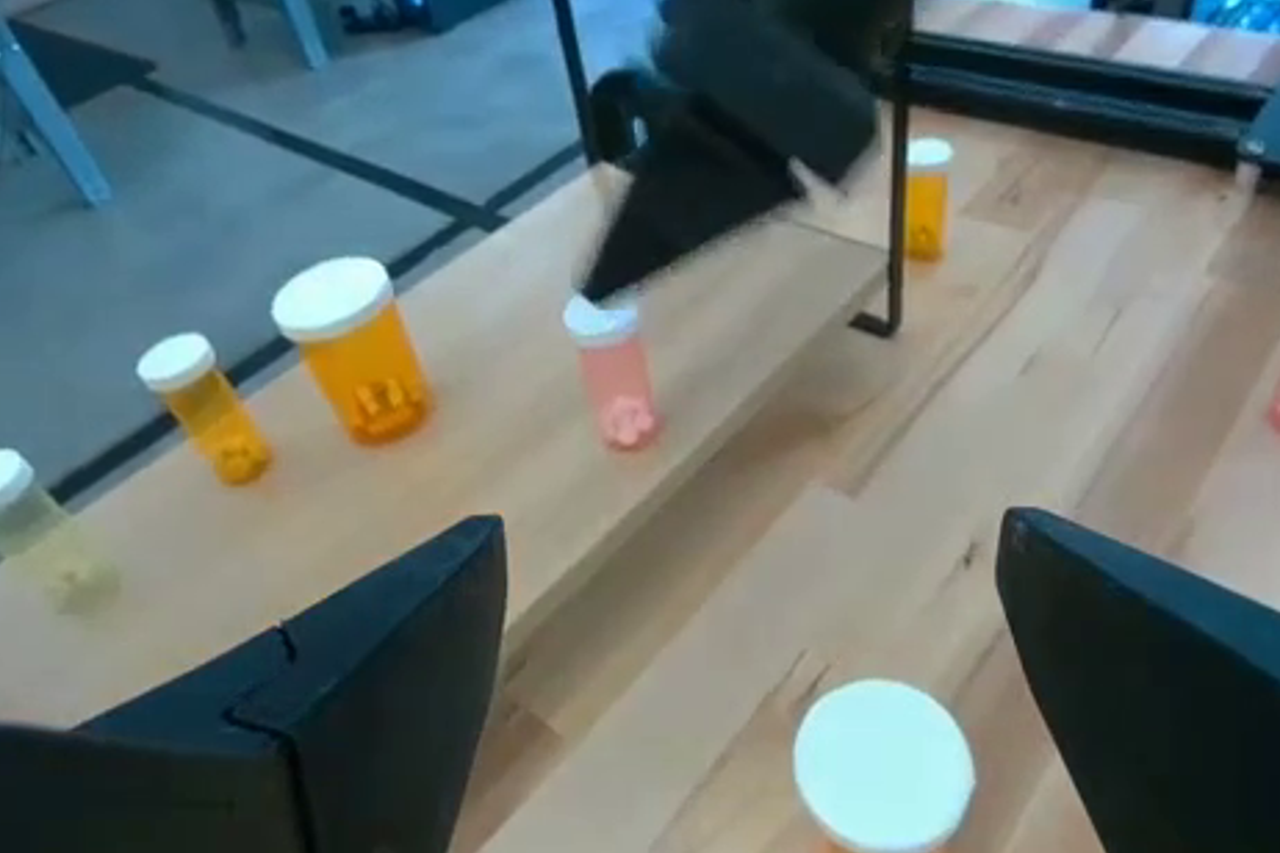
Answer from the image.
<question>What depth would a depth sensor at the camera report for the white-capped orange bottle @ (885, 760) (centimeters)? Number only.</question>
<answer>22.9</answer>
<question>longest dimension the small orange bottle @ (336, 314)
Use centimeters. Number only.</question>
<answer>7.6</answer>
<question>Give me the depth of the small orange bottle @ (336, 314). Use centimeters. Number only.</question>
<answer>33.3</answer>
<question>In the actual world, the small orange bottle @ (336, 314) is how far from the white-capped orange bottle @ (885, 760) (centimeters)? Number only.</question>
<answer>24.1</answer>
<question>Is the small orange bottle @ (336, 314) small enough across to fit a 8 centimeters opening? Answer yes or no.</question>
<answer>Yes.</answer>
